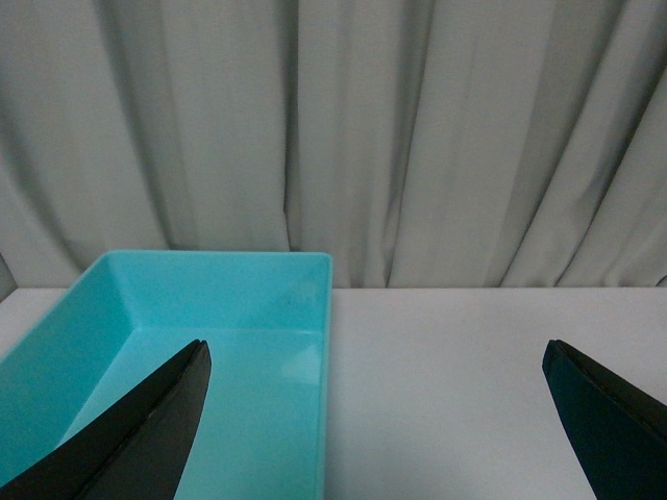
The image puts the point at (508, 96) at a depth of 0.39 m.
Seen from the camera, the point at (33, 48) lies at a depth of 0.37 m.
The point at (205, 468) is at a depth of 0.34 m.
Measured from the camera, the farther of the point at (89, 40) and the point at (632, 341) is the point at (632, 341).
